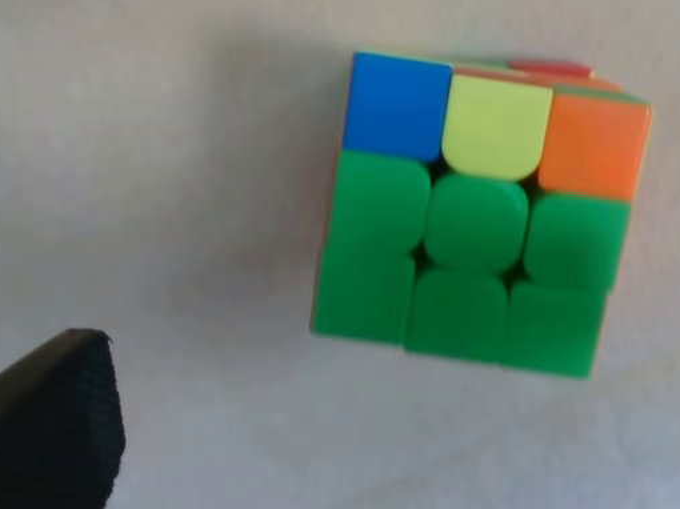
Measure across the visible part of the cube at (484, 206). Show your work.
True span ~ 5.0 cm
Endpoints: (334, 180), (626, 231)
Span in pixels = sqrt((626 - 334)**2 + (231 - 180)**2) = 296 px
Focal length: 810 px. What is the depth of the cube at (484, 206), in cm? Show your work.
Depth = focal length * true span / span in pixels = 810 * 5.0 / 296 = 13.7 cm
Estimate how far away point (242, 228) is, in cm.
20.6
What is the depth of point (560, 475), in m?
0.221
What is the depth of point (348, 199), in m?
0.137
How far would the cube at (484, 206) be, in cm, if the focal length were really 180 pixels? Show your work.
Depth = focal length * true span / span in pixels = 180 * 5.0 / 296 = 3.0 cm
